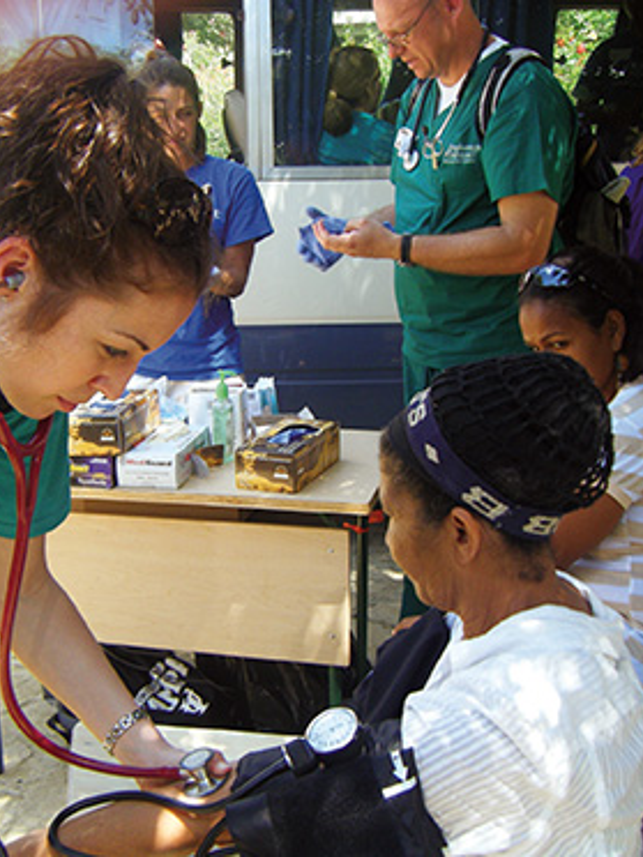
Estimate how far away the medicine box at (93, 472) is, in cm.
281.8
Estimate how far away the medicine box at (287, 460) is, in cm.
274.8
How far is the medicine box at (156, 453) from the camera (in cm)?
279.9
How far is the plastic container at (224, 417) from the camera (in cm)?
305.5
